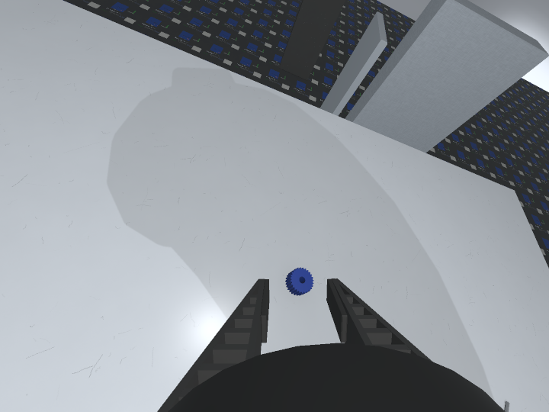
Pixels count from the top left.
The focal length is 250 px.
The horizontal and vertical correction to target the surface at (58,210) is 22.4cm to the left and 2.3cm up.
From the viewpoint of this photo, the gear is 26.6cm away.
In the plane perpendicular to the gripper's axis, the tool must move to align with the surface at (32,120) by 28.3cm to the left and 11.5cm up.
